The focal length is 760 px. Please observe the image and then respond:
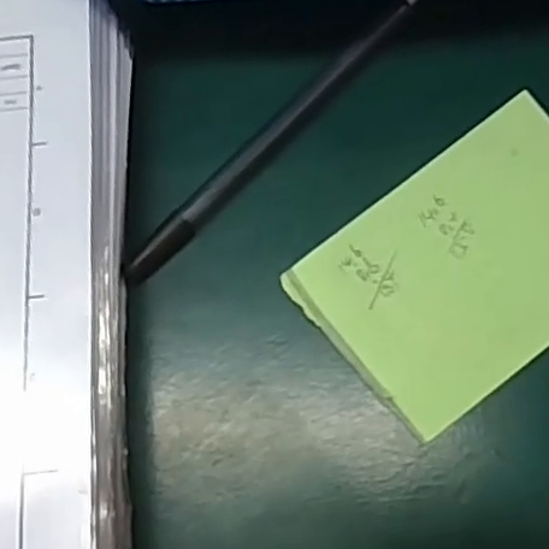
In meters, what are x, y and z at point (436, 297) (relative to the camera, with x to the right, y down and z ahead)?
(0.049, 0.007, 0.231)

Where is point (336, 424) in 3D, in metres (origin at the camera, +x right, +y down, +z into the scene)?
(0.018, 0.044, 0.224)

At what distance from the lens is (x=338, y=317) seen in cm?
23.0

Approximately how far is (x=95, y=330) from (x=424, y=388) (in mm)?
96

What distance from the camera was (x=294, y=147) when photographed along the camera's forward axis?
0.25m

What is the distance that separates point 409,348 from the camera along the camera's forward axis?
226mm

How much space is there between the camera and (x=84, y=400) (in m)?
0.20

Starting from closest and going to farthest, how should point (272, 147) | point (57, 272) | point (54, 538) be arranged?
1. point (54, 538)
2. point (57, 272)
3. point (272, 147)

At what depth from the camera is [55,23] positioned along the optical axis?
230mm

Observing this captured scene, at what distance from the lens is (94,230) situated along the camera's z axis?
0.694ft

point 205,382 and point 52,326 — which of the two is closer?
point 52,326

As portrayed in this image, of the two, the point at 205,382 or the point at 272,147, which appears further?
the point at 272,147

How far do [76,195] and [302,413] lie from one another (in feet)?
0.30

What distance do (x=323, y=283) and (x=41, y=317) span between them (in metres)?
0.08

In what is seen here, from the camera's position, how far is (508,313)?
227 mm

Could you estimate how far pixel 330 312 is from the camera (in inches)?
9.10

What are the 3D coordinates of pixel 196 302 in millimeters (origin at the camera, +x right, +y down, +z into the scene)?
(-24, 9, 238)

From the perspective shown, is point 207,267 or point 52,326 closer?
point 52,326

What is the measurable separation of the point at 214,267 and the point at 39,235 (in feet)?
0.18

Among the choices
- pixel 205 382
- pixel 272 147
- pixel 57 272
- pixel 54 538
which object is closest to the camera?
pixel 54 538

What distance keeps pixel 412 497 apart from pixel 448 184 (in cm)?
9.6

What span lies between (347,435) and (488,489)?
4.2cm

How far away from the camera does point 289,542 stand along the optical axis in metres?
0.22
